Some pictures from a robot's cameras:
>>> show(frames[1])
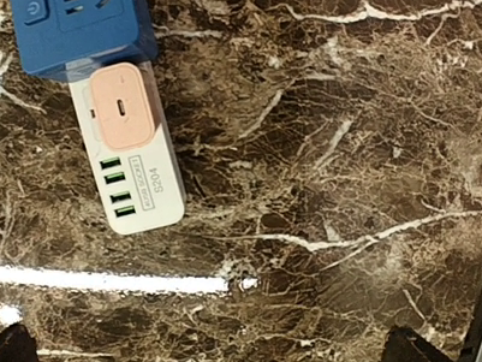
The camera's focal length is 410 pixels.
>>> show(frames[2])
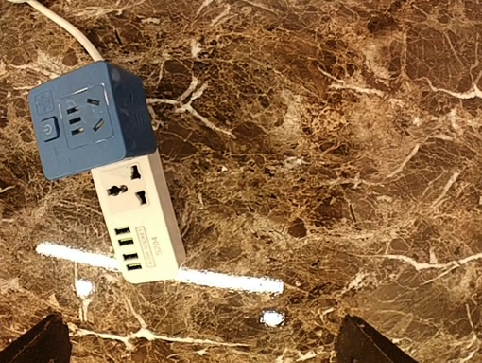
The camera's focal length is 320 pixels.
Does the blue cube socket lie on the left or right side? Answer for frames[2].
Left.
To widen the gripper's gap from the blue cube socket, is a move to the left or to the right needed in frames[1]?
Right.
